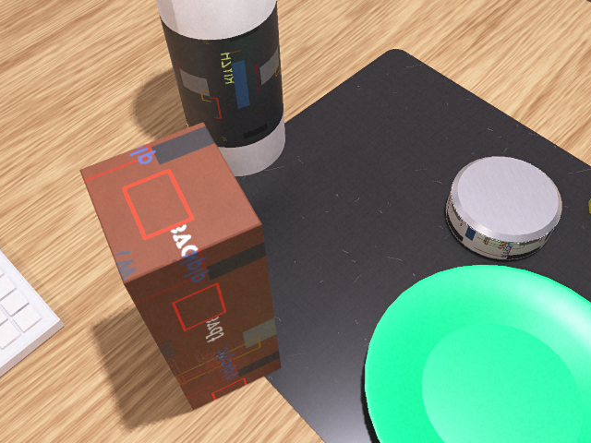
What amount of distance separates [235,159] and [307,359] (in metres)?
0.187

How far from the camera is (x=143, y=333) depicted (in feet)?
1.550

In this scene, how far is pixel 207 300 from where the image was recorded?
0.325 meters

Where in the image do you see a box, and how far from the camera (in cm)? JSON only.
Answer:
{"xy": [190, 259], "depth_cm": 28.8}

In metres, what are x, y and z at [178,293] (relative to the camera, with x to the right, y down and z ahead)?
(-0.059, 0.036, 0.306)

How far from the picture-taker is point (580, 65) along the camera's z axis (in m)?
0.622

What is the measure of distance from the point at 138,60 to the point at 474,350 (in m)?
0.447

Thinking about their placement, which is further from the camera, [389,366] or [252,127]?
[252,127]

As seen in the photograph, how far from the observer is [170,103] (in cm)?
61.2

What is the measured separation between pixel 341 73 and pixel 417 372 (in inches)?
12.68

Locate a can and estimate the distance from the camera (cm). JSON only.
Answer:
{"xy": [502, 208], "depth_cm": 48.5}

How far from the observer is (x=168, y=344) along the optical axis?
1.124 feet

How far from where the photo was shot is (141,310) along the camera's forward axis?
0.991ft

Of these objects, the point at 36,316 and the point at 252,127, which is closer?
the point at 36,316

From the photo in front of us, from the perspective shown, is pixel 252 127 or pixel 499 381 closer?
pixel 499 381

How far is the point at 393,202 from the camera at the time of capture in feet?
1.752

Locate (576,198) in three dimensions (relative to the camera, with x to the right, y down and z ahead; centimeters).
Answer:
(23.9, -1.9, 53.1)

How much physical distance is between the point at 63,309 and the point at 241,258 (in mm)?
244

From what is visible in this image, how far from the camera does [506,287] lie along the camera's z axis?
46.9 cm
